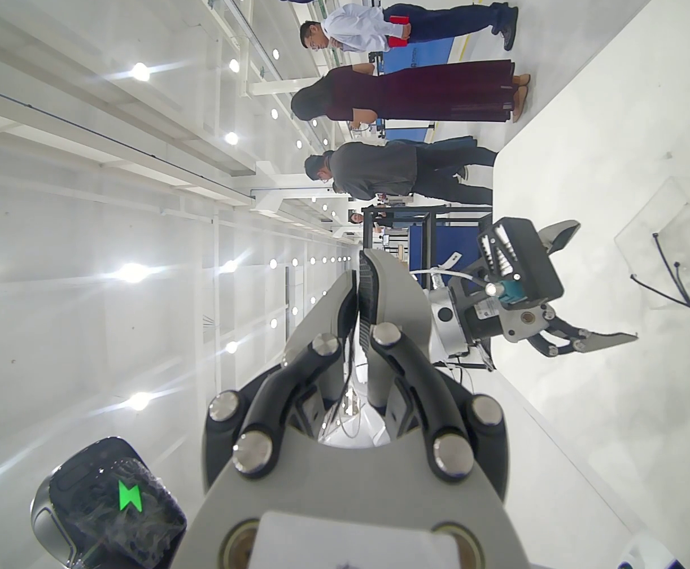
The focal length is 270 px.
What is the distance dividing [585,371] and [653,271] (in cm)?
18.8

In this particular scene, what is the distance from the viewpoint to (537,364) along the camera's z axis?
1.744 ft

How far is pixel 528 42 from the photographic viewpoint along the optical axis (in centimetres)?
163.5

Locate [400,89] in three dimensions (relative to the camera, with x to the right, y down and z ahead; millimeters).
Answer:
(382, -1300, 1723)

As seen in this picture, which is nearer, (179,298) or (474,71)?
(474,71)

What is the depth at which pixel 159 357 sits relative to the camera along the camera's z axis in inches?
122.80

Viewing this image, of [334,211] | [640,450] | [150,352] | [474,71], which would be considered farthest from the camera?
[334,211]

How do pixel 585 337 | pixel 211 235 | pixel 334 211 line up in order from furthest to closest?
pixel 334 211 → pixel 211 235 → pixel 585 337

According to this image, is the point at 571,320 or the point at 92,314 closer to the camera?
the point at 571,320

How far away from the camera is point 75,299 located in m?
2.340

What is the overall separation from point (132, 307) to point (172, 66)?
2.758 m

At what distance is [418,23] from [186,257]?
3.346 meters

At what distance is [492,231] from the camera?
0.210 meters

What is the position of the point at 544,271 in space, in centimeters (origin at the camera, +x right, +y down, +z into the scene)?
(14.3, -0.9, 18.8)

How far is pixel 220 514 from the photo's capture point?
0.055 m

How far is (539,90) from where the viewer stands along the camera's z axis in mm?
1548

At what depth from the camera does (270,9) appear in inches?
150.18

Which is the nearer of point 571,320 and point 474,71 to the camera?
point 571,320

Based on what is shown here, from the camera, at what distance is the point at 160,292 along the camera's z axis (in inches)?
121.66

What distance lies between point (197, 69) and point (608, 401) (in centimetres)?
459.2

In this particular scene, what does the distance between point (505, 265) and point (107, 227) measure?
3.417 meters

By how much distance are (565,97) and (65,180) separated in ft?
11.149

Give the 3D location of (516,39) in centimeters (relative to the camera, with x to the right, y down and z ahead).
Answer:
(128.2, -182.0, 181.1)
